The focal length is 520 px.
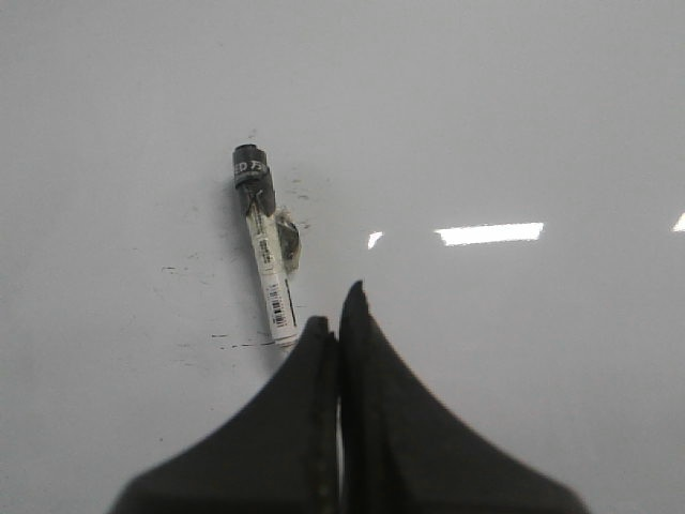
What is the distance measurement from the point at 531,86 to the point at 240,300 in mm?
227

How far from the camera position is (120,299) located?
32.0cm

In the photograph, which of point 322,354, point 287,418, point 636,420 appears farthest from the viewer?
point 636,420

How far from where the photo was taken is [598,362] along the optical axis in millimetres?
321

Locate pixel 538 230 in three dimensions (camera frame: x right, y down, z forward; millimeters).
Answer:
(122, -2, 328)

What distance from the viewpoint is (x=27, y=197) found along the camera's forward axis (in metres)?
0.32

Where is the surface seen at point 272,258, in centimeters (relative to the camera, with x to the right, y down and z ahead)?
(-4.1, 1.5, 29.9)

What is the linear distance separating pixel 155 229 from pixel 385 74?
0.569ft

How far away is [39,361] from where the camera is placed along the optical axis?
316 millimetres

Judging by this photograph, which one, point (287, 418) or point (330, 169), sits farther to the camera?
point (330, 169)

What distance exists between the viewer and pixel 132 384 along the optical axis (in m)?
0.32

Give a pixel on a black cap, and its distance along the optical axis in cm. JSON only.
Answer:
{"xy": [252, 167], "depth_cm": 29.7}

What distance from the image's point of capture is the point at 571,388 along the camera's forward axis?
12.57 inches

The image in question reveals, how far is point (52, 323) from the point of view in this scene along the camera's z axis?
31.7 cm

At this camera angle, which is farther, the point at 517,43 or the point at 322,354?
the point at 517,43

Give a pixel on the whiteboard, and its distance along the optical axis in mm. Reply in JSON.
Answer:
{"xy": [515, 127], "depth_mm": 334}

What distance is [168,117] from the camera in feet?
1.08

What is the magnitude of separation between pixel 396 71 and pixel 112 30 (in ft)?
0.59

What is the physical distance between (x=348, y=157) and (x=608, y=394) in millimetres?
213
